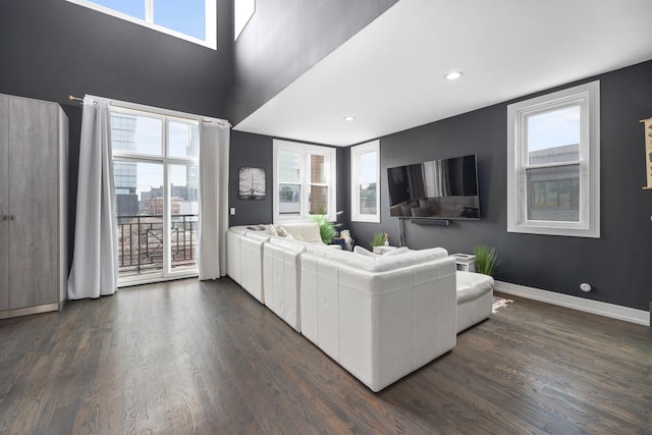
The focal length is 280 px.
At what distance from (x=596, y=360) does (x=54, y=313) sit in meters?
5.19

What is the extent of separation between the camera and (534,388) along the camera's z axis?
5.82 feet

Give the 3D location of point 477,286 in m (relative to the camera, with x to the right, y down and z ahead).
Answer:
(1.47, 0.68, 2.69)

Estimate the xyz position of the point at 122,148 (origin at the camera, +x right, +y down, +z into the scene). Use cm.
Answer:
(-295, -101, 401)

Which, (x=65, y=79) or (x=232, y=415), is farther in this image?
(x=65, y=79)

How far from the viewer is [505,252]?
12.1ft

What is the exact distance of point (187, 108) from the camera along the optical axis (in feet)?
14.4

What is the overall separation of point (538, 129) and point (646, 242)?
1.59 meters

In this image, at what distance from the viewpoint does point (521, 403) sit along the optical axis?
64.5 inches

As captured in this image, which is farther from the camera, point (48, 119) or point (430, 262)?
point (48, 119)

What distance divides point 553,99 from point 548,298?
2.35 meters

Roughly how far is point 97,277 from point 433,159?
201 inches

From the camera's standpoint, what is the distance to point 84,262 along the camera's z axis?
11.7 feet

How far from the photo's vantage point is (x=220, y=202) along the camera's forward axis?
458 cm

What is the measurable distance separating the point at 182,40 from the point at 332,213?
405cm

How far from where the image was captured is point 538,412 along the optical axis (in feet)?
5.17

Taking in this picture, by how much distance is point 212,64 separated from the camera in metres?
4.63

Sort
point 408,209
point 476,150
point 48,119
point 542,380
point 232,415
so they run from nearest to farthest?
point 232,415 < point 542,380 < point 48,119 < point 476,150 < point 408,209

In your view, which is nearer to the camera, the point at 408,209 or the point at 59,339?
the point at 59,339

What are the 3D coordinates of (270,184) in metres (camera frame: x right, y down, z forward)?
(-1.06, -0.62, 5.24)

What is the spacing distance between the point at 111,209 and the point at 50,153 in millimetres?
904

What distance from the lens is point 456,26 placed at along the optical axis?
205 centimetres

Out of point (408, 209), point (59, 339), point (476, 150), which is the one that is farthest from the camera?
point (408, 209)
